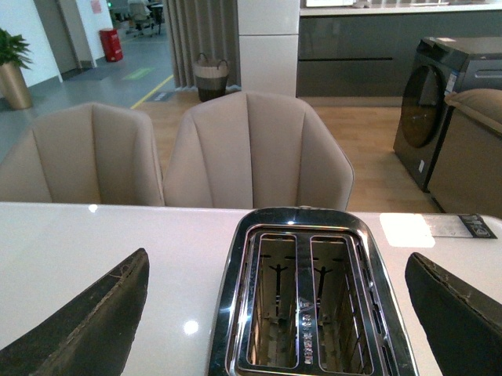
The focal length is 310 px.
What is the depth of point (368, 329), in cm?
24.9
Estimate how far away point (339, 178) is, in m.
0.815
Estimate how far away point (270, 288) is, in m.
0.384
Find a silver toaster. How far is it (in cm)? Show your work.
Pixel: (305, 298)
Edges: (220, 291), (393, 291)
Span in pixels = 393 - 220 = 173 px
Physical span ≈ 15.2 cm
Depth = focal length × physical span / span in pixels = 310 × 15.2 / 173 = 27.2 cm
